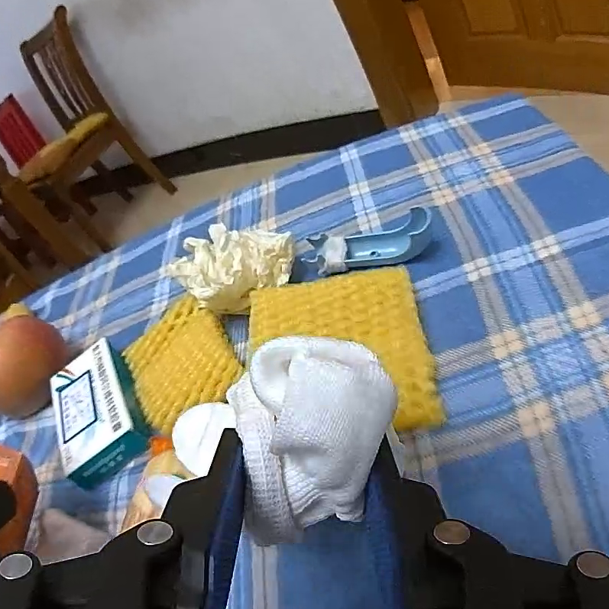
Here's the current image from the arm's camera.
- Tell me how wide the crumpled tissue at (x=234, y=264) is.
- I'd estimate 0.064 meters.
- How distant is the balled white cloth at (x=310, y=394) from the blue scoop at (x=378, y=250)?
- Around 0.159 meters.
- Depth-wise, which is further back, the balled white cloth at (x=310, y=394) or the blue scoop at (x=378, y=250)?
- The farther one is the blue scoop.
- At what distance from the camera does the crumpled tissue at (x=234, y=264) appear?
- Roughly 0.249 meters.
